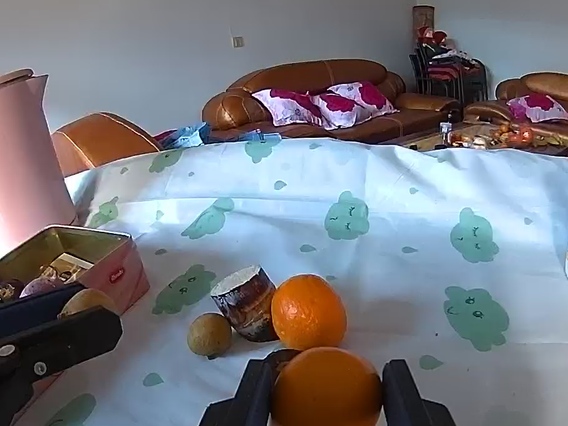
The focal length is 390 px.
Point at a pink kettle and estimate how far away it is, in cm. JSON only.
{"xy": [7, 153], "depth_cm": 31.5}
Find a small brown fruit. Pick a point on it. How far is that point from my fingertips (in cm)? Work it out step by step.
Where the fingertips would meet: at (327, 377), depth ≈ 12.9 cm
Small brown fruit: at (208, 333), depth ≈ 21.8 cm
Ahead = object depth − fingertip depth = 21.8 − 12.9 = 8.9 cm
Right of the fingertips ≈ -6.9 cm
Down from the fingertips ≈ 0.0 cm
Straight-line distance = √(ahead² + right² + down²) = √(8.9² + (-6.9)² + 0.0²) = 11.3 cm
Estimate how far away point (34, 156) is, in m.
0.348
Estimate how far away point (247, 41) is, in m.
2.592
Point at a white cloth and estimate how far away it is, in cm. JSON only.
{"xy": [445, 228], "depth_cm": 34.3}
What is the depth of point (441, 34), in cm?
345.8
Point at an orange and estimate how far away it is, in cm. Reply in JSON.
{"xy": [324, 405], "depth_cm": 10.6}
